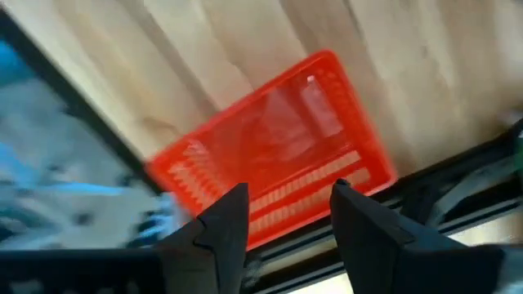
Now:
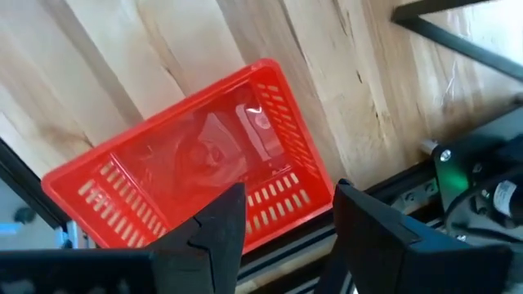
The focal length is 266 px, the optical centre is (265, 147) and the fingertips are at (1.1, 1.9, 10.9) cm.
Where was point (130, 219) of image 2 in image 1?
[208, 192]
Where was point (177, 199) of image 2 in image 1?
[247, 176]
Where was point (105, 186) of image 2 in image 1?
[190, 166]
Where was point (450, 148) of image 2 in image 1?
out of view
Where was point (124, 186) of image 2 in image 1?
[204, 166]
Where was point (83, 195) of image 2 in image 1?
[174, 173]
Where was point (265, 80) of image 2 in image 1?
[323, 69]
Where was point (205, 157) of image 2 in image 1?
[270, 139]
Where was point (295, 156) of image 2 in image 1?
[354, 136]
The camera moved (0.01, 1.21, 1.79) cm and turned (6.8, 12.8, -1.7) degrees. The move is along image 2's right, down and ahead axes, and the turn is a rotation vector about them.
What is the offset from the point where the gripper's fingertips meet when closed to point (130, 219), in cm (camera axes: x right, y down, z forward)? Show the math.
In image 1: (208, 192)
Lens distortion: small, but the shift is too small to rely on once the turn is undone
Depth by eye ≈ 20.2 cm
Right of the camera ≈ -10.4 cm
Down from the camera ≈ 5.5 cm
From the fingertips = (right, down, depth) − fingertips = (-10.4, 5.5, 20.2) − (1.1, 1.9, 10.9) = (-11.5, 3.6, 9.3) cm
Would the fingertips close on that exact spot? no
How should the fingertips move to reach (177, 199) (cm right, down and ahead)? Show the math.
In image 1: (247, 176)
Lens distortion: small, but the shift is too small to rely on once the turn is undone
Depth by eye ≈ 23.2 cm
Right of the camera = (x − centre x) × depth / focal length = (177 − 265) × 23.2 / 266 = -7.7 cm
Down from the camera = (y − centre y) × depth / focal length = (199 − 147) × 23.2 / 266 = 4.5 cm
From the fingertips = (right, down, depth) − fingertips = (-7.7, 4.5, 23.2) − (1.1, 1.9, 10.9) = (-8.8, 2.6, 12.3) cm
Would the fingertips close on that exact spot? no
